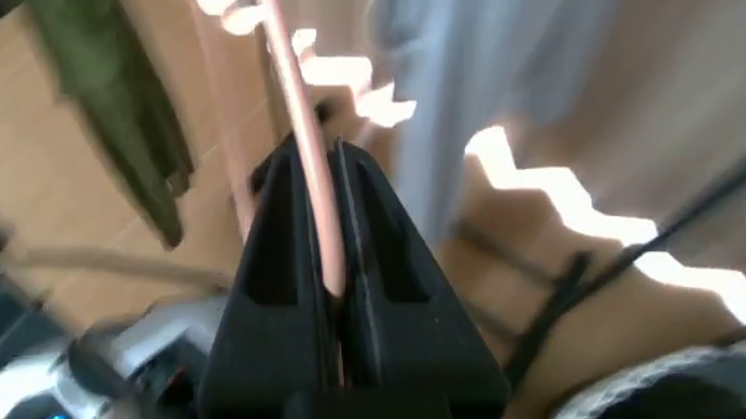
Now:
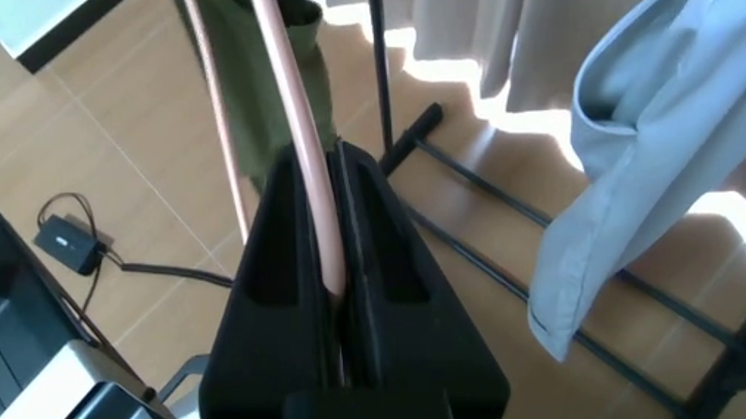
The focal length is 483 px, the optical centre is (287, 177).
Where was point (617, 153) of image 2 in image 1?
[405, 74]
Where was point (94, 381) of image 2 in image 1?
out of view
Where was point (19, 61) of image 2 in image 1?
out of view
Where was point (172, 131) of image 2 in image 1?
[75, 128]
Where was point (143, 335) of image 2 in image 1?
hidden
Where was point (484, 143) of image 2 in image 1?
[364, 132]
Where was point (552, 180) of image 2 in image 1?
hidden
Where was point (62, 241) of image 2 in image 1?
out of view
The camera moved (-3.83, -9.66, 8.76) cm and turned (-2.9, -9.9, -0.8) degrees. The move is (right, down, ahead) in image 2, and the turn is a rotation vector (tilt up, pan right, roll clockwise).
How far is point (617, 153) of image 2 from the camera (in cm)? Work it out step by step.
Same point in image 1: (405, 74)
Lens distortion: small
With the camera's turn undone = (405, 74) rotated by (2.9, 9.9, 0.8) degrees = (502, 43)
Disparity in x = 502 - 617 = -115 px
Pixels from centre = 502 - 287 = 215 px
Depth = (focal length * move right - pixels from centre * move ahead) / disparity = (483 * (-3.83) - 215 * 8.76) / (-115) = (-1849.89 - 1883.4) / (-115) = -3733.29 / (-115) = 32.5 cm
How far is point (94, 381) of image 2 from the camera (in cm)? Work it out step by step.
Same point in image 1: out of view, so can't triangulate
Depth by eye ~ 39.2 cm
